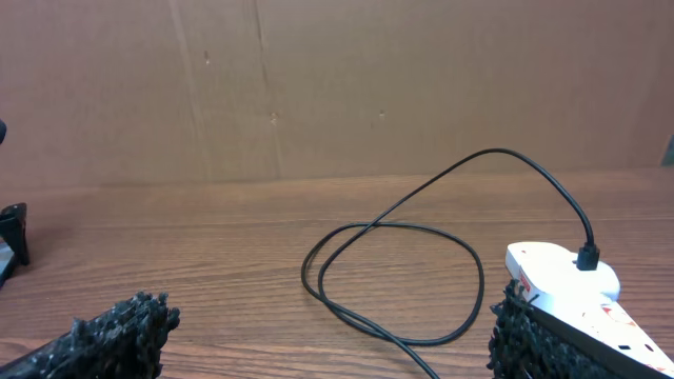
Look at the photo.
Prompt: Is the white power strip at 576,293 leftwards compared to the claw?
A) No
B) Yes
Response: A

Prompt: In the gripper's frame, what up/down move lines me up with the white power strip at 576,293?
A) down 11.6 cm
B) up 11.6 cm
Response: A

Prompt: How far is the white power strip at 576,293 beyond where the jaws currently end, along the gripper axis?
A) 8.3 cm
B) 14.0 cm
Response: B

